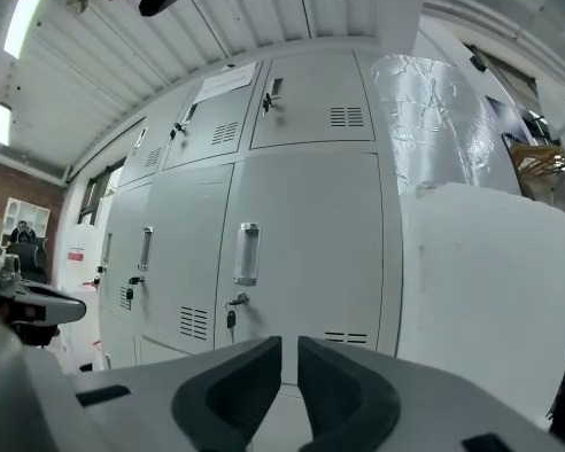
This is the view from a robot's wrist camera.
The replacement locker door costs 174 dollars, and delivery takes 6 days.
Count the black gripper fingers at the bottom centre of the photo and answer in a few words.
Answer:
Two black fingers
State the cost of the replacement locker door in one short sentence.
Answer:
The replacement locker door costs 174 dollars.
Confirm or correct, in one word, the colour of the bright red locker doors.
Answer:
Grey
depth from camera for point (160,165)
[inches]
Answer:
18.5
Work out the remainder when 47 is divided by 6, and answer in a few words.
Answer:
The remainder is 5
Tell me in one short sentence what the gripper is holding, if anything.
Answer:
The gripper isn't holding anything.
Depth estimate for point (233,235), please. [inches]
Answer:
12.9
